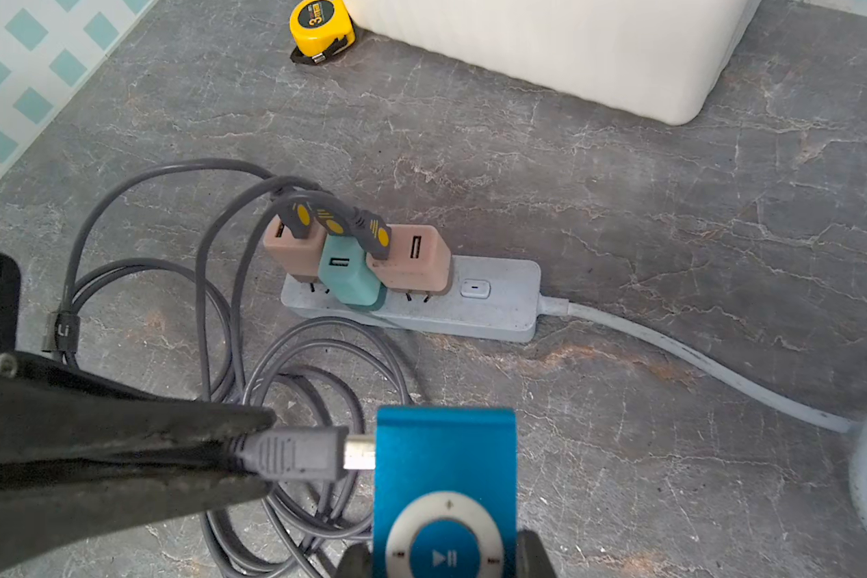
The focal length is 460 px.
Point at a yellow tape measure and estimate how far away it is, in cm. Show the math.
Pixel: (320, 19)
Edges: (302, 1), (330, 57)
Size in the image = √((330 − 302)² + (57 − 1)²) = 63 px
True size ≈ 5.9 cm
Distance from the camera = focal length × true size ÷ size in the image = 460 × 5.9 ÷ 63 = 43.1 cm
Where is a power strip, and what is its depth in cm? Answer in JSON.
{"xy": [489, 301], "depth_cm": 28.0}
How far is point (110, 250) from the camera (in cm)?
41.6
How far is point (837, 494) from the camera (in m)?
0.231
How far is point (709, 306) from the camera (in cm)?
27.5
